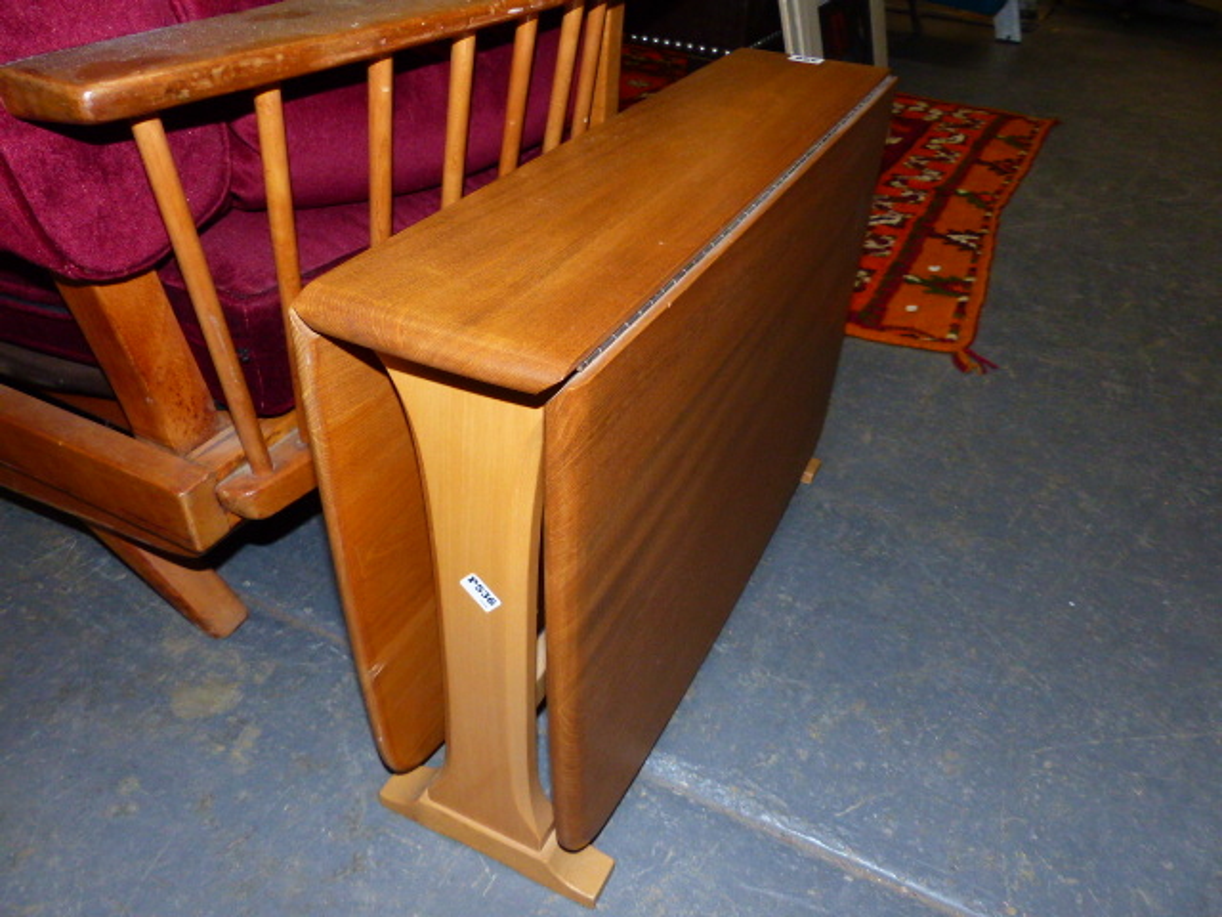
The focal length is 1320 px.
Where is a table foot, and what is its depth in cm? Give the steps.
Location: (497, 845)
Endpoints: (382, 788), (602, 887)
Size in the image = sqrt((602 - 382)^2 + (887 - 788)^2) = 241 px
True size ≈ 36.0 cm
Depth = focal length * true size / size in the image = 1320 * 36.0 / 241 = 197.2 cm
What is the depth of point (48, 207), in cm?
149.7
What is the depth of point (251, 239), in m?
1.813
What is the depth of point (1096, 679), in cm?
233.4
